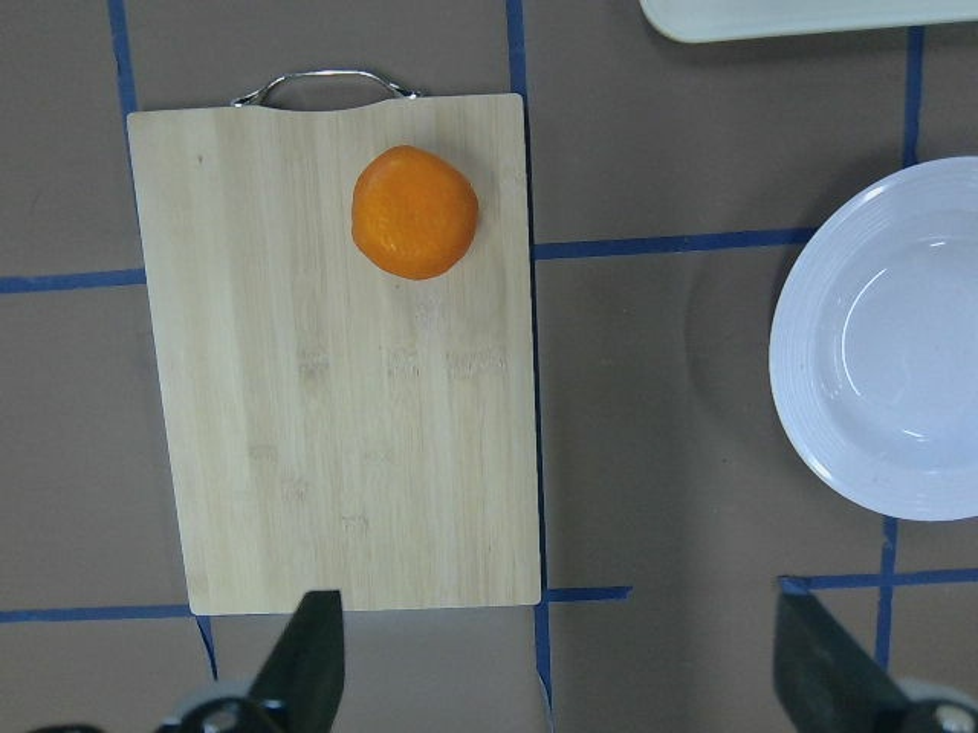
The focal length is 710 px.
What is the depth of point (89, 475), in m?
0.485
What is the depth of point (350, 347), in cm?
45.3
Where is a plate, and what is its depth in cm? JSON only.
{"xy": [874, 332], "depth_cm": 45.5}
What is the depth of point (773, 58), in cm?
42.9
